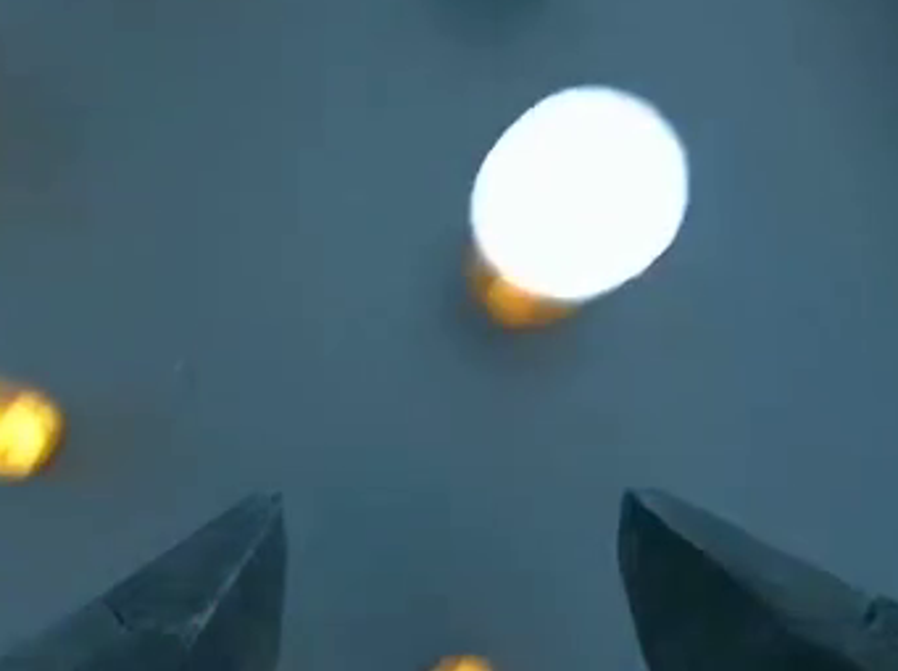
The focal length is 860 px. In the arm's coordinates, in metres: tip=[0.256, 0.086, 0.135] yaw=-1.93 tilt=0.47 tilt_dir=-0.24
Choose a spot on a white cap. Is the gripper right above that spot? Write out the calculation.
White cap: at (580, 188)
Going straight down, the gripper lands at: (437, 491)
Offset right in the image ≈ 0.033 m
Offset up in the image ≈ 0.071 m
Image right, in the arm's axes = (cos(yaw), sin(yaw)) = (cos(-1.93), sin(-1.93)) = (-0.352, -0.936)
Image up, in the arm's axes = (-sin(yaw), cos(yaw)) = (0.936, -0.352)
Move = offset right × image right + offset up × image up = 0.033 × (-0.352, -0.936) + 0.071 × (0.936, -0.352) = (0.055, -0.056) m
New position = tip + move = (0.256, 0.086) + (0.055, -0.056) = (0.311, 0.030) m
Length of the move = √(0.055² + (-0.056)²) = 0.078 m
Lined up (within 0.02 m)? 0.078 ≥ 0.02, so no
